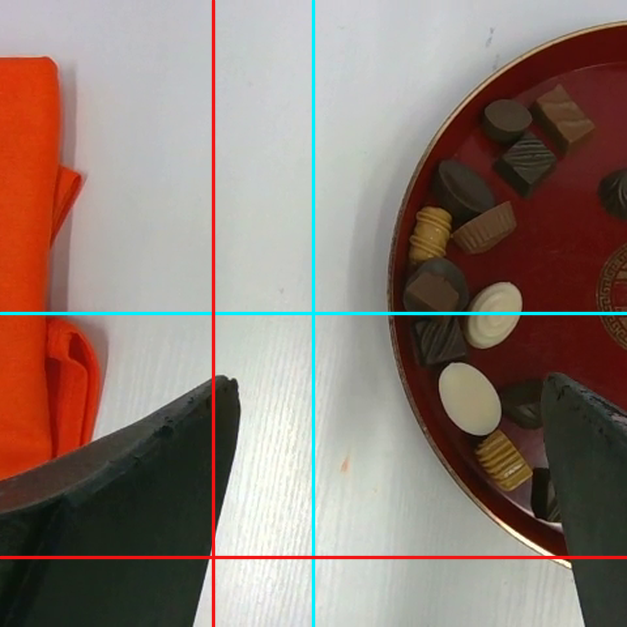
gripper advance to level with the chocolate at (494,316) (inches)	4.4
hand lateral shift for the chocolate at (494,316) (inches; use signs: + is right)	+2.2
